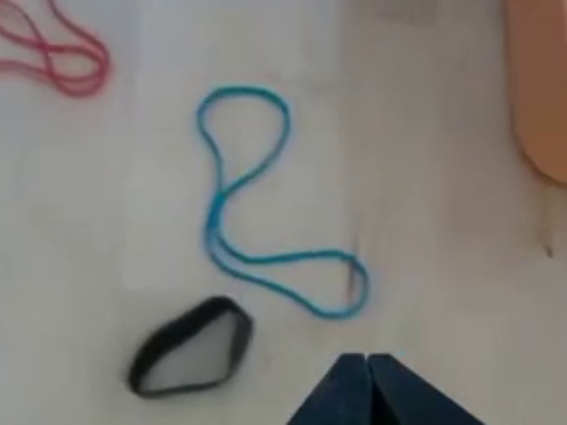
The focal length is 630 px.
Prompt: What is the distance between the camera and the spot at pixel (515, 160)?
Response: Around 11.4 inches.

Prompt: I want to know how far the spot at pixel (554, 348) is from the camera.
Response: Around 10.3 inches.

Prompt: Where along the depth axis is the spot at pixel (546, 218), counting from the camera?
Response: Around 11.0 inches.

Prompt: Checking: how far is the spot at pixel (420, 99) from my camera right now?
Response: Around 11.7 inches.

Prompt: Kindly provide the distance between the spot at pixel (420, 99) and the spot at pixel (185, 68).
Response: Around 4.3 inches.

Prompt: What is the distance between the camera and the spot at pixel (185, 68)?
Response: Around 11.6 inches.

Prompt: Under 4 inches from the camera, the spot at pixel (208, 375)? (Y/N)
Response: N.

Prompt: From the camera, how far is the spot at pixel (8, 412)?
Response: Around 9.5 inches.

